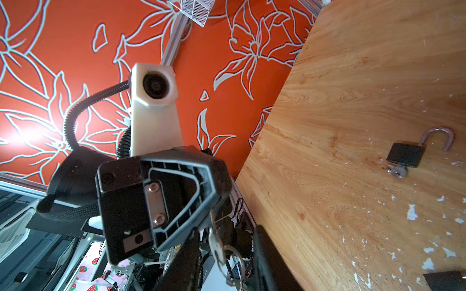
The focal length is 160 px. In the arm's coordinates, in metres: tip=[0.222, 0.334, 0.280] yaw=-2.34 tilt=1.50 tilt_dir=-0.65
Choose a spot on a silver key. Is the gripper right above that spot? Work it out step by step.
Silver key: pixel (215, 239)
Spot straight below the gripper: (226, 233)
Offset right in the picture ≈ -0.001 m
Offset up in the picture ≈ -0.004 m
Picture right, in the arm's axes = (cos(yaw), sin(yaw)) = (cos(-2.34), sin(-2.34)) = (-0.696, -0.718)
Picture up, in the arm's axes = (-sin(yaw), cos(yaw)) = (0.718, -0.696)
Move = offset right * picture right + offset up * picture up = -0.001 * (-0.696, -0.718) + (-0.004) * (0.718, -0.696) = (-0.002, 0.004) m
New position = tip + move = (0.222, 0.334) + (-0.002, 0.004) = (0.220, 0.338) m
Length of the move = sqrt((-0.002)^2 + 0.004^2) = 0.004 m
Lined up (within 0.02 m)? 0.004 < 0.02, so yes
